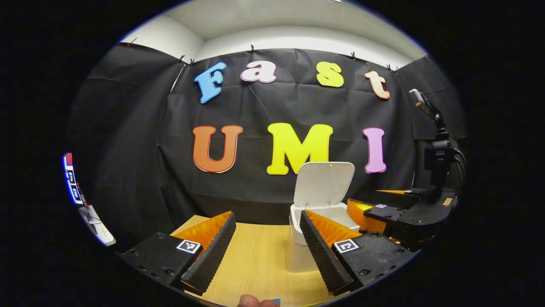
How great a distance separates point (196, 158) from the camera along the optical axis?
701mm

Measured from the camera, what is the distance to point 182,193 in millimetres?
693

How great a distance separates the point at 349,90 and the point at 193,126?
103.9 cm

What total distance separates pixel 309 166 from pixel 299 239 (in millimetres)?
213

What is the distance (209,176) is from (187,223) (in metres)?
0.326

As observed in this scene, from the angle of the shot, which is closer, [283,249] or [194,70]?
[283,249]

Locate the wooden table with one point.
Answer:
(259,264)

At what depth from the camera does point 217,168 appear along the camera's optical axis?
691 millimetres

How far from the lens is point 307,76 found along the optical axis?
0.705 m

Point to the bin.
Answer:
(336, 213)

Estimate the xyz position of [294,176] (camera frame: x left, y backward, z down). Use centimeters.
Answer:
(-11.2, -65.6, 10.9)

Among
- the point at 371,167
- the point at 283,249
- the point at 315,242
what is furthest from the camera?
the point at 371,167

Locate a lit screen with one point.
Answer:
(70, 183)

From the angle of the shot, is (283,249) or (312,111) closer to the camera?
(283,249)

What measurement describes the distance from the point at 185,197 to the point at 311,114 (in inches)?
36.32

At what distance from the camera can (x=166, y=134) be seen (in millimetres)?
705

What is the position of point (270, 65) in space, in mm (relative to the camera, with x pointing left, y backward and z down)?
(7, -730, -694)

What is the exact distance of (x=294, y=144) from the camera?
0.674m

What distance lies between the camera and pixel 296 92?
692 mm

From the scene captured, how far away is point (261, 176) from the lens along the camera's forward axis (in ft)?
2.182
